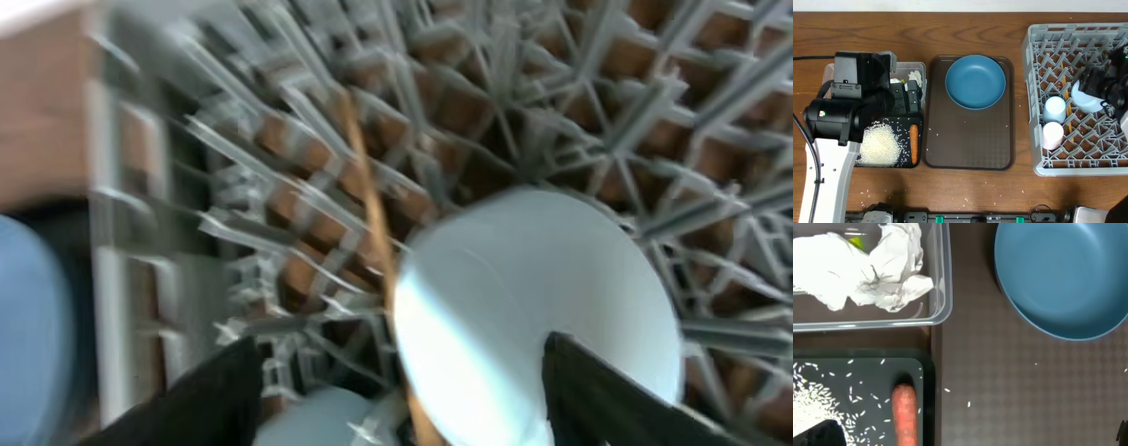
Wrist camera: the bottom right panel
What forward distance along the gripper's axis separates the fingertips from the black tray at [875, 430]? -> 17.8 cm.
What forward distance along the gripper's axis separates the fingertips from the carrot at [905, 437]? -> 16.5 cm.
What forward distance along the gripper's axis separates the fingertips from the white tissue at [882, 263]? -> 24.7 cm.
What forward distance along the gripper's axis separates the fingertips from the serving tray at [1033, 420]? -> 22.3 cm.
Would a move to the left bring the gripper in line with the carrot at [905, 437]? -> Yes.
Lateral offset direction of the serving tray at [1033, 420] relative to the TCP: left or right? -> Right.
